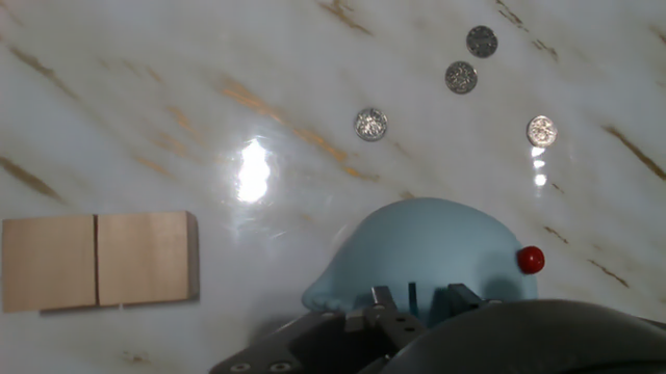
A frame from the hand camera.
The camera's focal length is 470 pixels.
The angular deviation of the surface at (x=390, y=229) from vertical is 23°.
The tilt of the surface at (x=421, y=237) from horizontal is 46°.
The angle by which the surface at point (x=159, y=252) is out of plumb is 89°.
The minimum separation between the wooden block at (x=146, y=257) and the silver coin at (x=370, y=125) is 12.7 cm.
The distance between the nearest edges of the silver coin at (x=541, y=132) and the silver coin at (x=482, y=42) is 6.0 cm.
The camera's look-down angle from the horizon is 79°.
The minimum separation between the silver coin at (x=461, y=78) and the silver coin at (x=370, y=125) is 5.5 cm.
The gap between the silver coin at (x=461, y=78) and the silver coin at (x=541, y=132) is 5.1 cm.
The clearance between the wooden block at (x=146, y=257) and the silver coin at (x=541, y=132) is 25.1 cm.
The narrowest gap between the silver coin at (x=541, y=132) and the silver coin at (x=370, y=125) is 11.2 cm.
